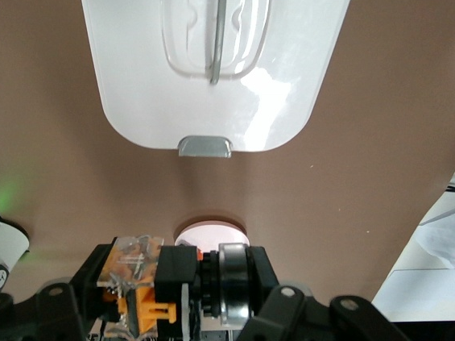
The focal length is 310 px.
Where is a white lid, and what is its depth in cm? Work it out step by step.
Location: (134, 75)
Endpoints: (92, 55), (330, 55)
Size in pixels = 330 - 92 = 238 px
Actual size ≈ 23.3 cm
Distance = focal length · actual size / size in pixels = 310 · 23.3 / 238 = 30.3 cm
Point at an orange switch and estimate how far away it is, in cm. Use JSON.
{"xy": [147, 309], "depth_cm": 12.2}
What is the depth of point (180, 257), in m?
0.134
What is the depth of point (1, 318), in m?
0.099
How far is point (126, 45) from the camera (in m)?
0.296
